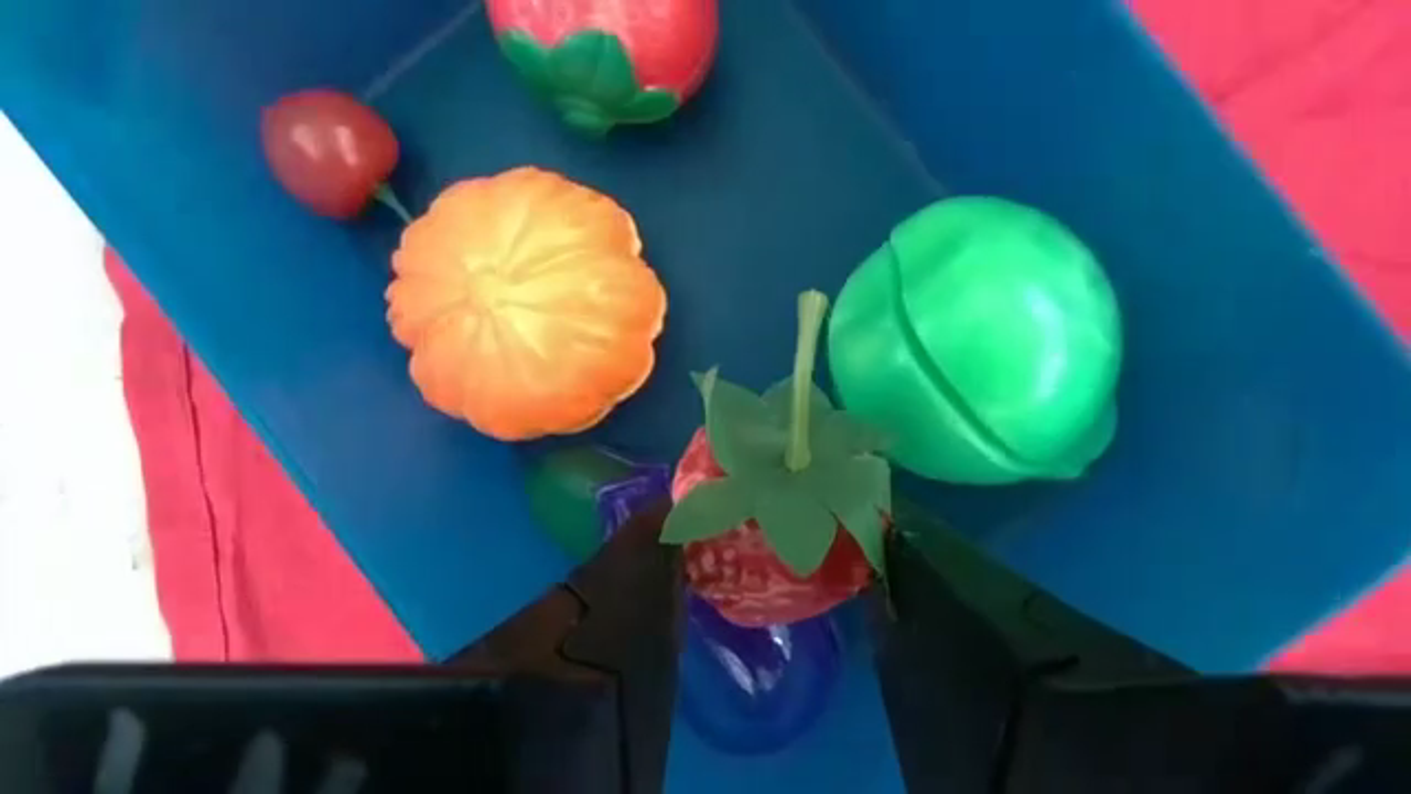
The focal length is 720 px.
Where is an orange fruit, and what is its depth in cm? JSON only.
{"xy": [525, 303], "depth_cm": 12.1}
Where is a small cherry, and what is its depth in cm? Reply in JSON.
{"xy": [334, 151], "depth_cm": 13.8}
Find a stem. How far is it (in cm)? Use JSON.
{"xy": [805, 380], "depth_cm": 9.8}
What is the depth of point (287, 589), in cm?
16.3
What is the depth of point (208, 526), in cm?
16.3
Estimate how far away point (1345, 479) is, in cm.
10.1
